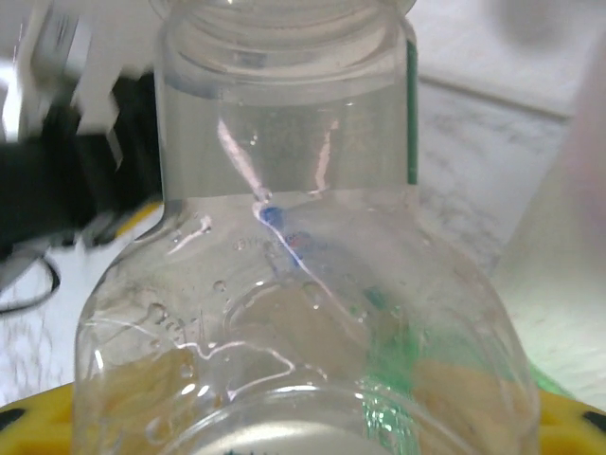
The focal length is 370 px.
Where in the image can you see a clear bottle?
[303, 284]

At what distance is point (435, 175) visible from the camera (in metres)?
0.52

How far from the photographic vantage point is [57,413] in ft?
0.21

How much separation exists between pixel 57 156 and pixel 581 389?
1.301 feet

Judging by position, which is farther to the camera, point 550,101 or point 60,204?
point 550,101

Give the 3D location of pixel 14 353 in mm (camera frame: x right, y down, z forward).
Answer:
(-351, 149, 450)

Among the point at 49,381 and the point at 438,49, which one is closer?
the point at 49,381

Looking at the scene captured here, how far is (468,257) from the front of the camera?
1.472 ft

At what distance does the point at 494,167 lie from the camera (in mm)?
515

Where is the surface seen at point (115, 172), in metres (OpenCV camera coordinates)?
(-0.095, -0.029, 0.188)

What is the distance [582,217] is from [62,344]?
1.744 ft

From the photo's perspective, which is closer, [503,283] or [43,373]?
[503,283]

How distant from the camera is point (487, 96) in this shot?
1.935 feet

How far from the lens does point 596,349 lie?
0.813ft

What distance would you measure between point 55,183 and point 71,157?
0.01m

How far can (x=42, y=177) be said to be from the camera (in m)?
0.18

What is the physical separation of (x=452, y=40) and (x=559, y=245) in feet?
1.47

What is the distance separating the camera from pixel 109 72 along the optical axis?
0.57 meters
